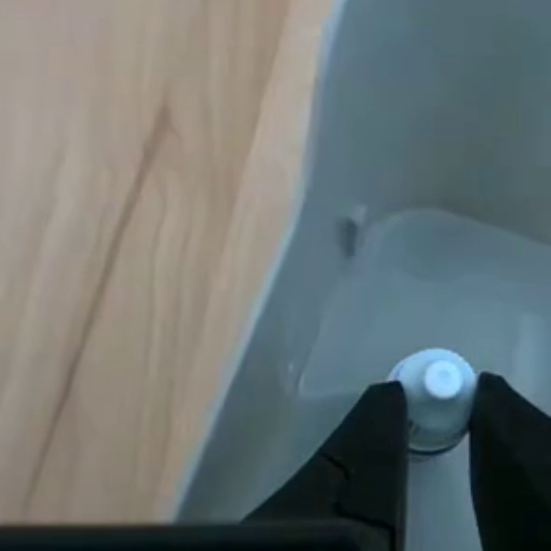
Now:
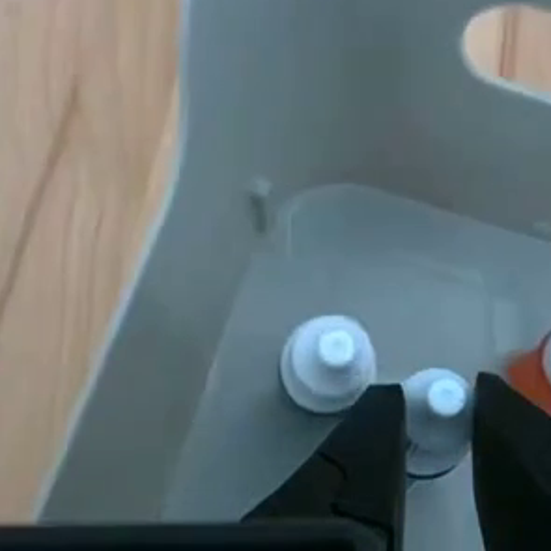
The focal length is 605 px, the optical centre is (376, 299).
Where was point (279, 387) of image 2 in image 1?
hidden
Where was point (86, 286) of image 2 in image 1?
[174, 302]
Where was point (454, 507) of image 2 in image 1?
hidden
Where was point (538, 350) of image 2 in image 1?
out of view
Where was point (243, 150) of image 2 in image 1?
[350, 179]
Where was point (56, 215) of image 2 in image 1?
[146, 228]
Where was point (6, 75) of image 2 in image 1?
[100, 85]
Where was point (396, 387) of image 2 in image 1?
on the gripper
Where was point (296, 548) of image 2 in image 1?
on the gripper
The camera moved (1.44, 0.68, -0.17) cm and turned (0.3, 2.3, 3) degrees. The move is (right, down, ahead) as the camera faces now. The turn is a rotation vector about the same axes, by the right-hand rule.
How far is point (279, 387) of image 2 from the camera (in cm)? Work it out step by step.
In image 1: hidden, so can't triangulate
Depth by eye ≈ 13.3 cm
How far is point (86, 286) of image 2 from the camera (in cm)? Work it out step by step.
In image 1: (174, 302)
Lens distortion: small
Without the rotation = (174, 302) rotated by (-0.3, -2.3, -3) degrees = (147, 317)
Disparity in x = 147 − 86 = 61 px
Pixels from centre = 147 − 376 = -229 px
Depth = (focal length × move right − pixels from centre × move ahead) / disparity = (605 × 1.44 − (-229) × (-0.17)) / 61 = (871.2 − 38.93) / 61 = 832.27 / 61 = 13.6 cm
